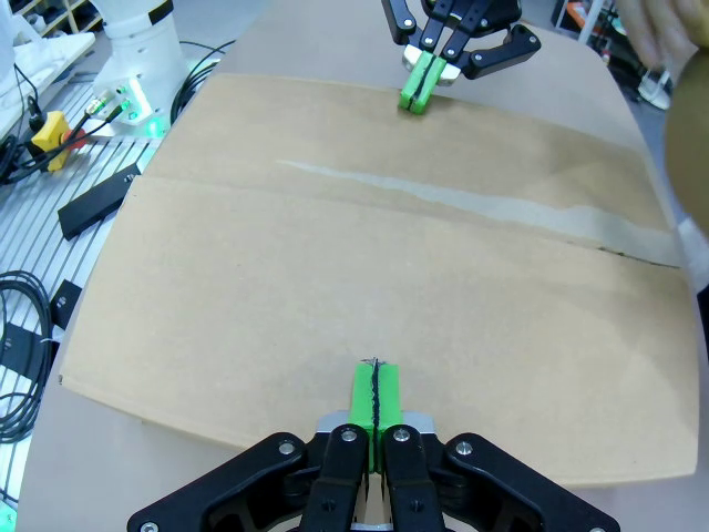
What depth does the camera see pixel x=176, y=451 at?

237 mm.

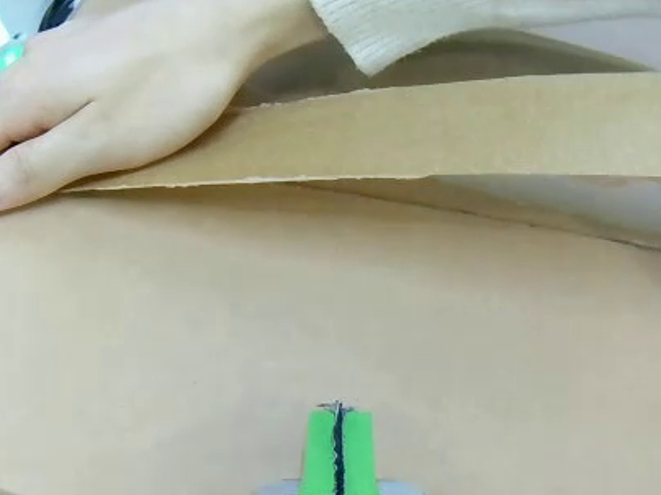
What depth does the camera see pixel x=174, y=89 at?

197 mm.

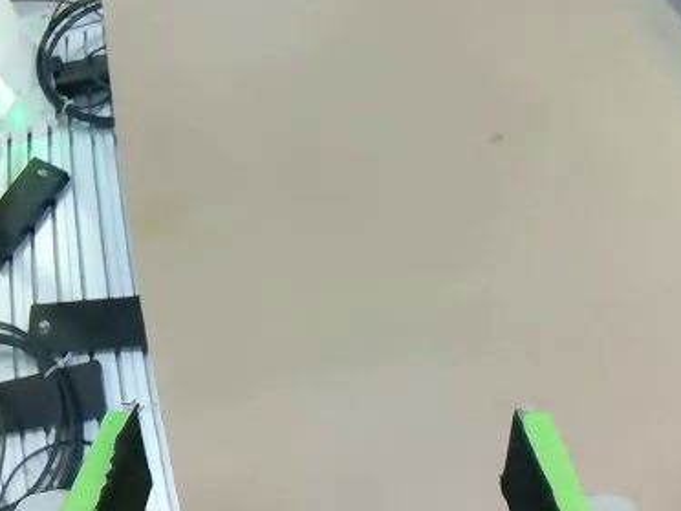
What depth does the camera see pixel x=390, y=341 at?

532 mm.

